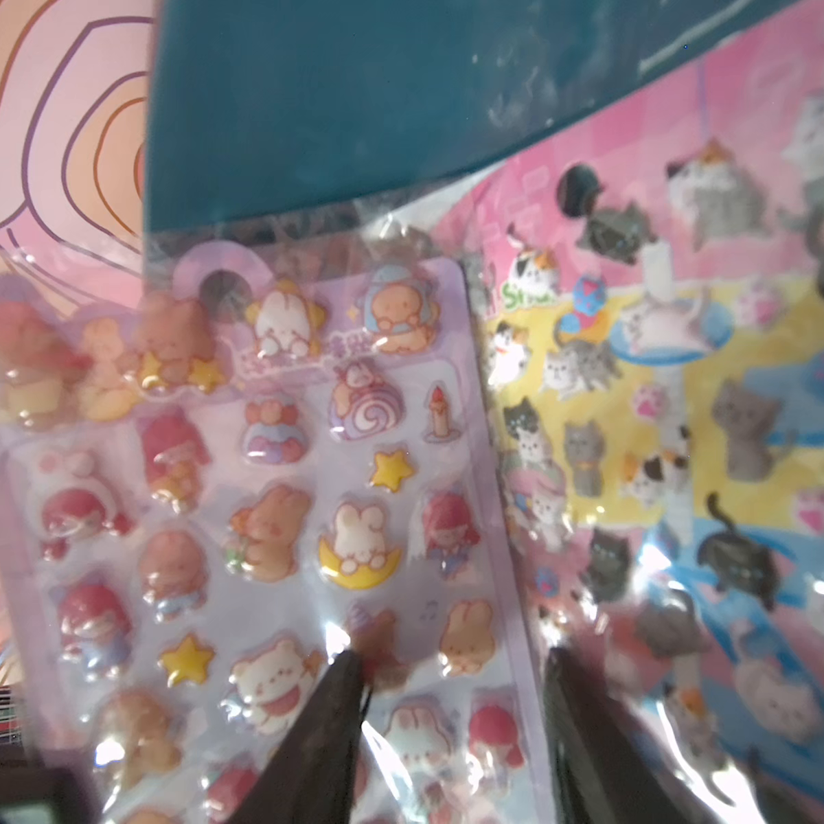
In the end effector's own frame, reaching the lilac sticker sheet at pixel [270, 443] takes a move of 4 cm to the left, 4 cm up and 2 cm forward.
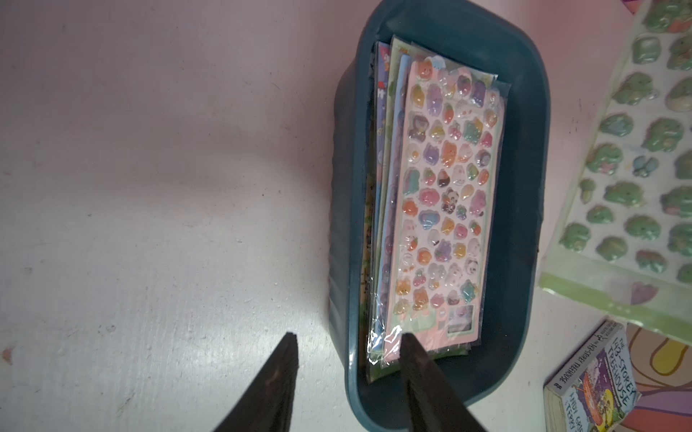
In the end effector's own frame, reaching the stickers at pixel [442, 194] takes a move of 7 cm to the right, 2 cm up and 11 cm forward.
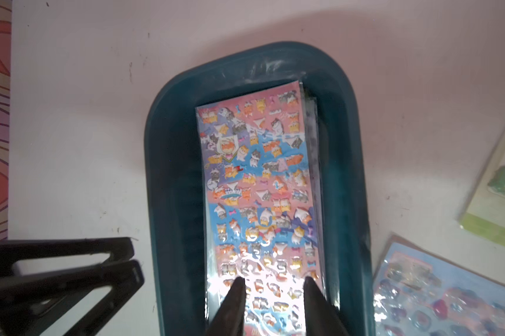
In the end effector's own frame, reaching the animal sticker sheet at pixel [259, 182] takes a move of 1 cm to the left, 0 cm up and 9 cm forward.
